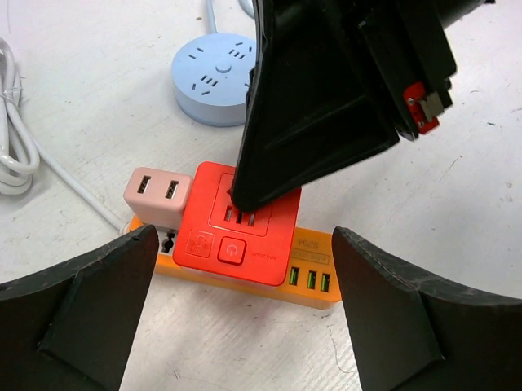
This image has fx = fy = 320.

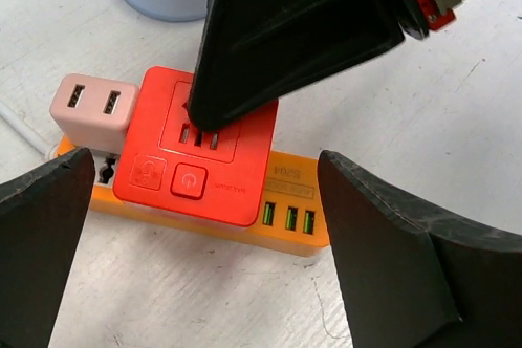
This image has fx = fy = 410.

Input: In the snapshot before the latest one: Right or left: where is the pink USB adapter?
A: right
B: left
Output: B
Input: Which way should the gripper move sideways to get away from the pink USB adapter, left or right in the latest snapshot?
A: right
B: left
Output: A
